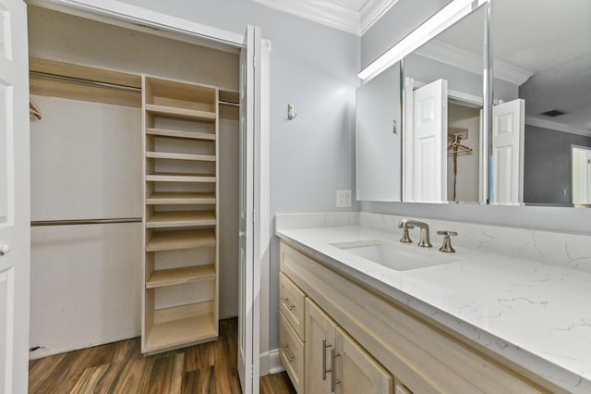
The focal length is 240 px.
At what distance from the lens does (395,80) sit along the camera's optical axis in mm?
1439

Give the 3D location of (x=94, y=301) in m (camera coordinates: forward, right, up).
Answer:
(1.75, -1.48, -0.77)

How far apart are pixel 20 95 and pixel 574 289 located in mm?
2031

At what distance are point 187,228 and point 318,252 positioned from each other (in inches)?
61.2

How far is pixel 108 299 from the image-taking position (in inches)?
70.3

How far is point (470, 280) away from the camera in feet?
2.13

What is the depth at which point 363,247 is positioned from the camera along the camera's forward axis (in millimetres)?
1186

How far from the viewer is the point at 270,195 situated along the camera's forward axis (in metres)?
1.52

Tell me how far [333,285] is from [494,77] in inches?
41.7

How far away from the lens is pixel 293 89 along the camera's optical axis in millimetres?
1578

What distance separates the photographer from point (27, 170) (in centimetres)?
106

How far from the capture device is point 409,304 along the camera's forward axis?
21.5 inches

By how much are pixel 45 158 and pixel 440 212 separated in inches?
99.6

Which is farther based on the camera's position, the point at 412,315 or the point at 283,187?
the point at 283,187

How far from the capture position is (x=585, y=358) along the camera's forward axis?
33 centimetres

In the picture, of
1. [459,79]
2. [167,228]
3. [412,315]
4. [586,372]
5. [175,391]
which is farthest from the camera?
[167,228]

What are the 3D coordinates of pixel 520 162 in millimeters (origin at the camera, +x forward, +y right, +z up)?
(881, 835, 129)

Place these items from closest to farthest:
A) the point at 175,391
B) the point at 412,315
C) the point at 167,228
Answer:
the point at 412,315
the point at 175,391
the point at 167,228

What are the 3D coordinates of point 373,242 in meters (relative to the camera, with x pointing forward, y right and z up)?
(1.21, 0.40, -0.23)

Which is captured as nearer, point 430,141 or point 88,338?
point 430,141

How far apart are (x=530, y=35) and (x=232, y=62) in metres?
1.96

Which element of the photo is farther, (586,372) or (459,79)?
(459,79)

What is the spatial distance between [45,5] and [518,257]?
7.71 feet
